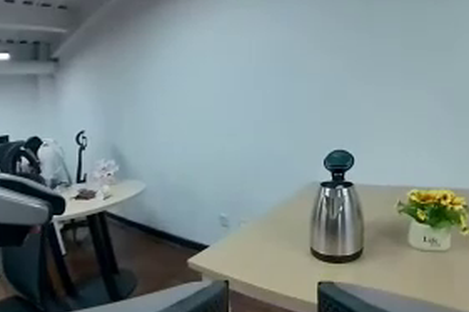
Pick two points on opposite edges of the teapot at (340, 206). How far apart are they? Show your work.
Real size: about 12.4 cm
Endpoints: (312, 206), (359, 206)
Size in pixels = 359 - 312 = 47 px
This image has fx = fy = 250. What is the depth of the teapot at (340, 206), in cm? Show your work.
Distance from the camera = focal length * real size / size in pixels = 250 * 12.4 / 47 = 66.0 cm
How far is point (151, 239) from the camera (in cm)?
255.9
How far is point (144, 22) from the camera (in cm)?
215.3
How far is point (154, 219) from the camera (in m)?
2.582
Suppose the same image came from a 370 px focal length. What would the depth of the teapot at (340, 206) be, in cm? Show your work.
Distance from the camera = focal length * real size / size in pixels = 370 * 12.4 / 47 = 97.6 cm
